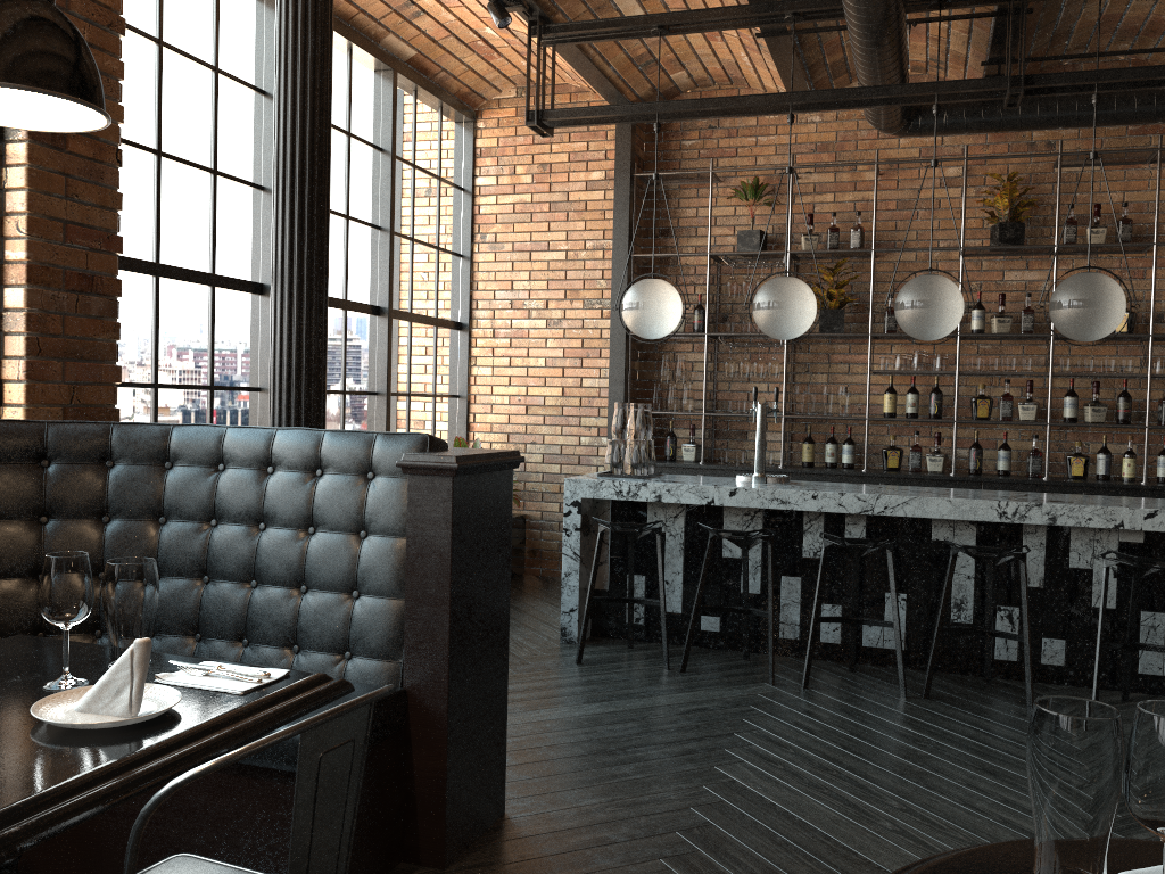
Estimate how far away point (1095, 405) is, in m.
6.480
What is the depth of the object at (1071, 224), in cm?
657.8
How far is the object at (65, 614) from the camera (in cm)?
186.8
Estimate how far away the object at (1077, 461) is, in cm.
659.4
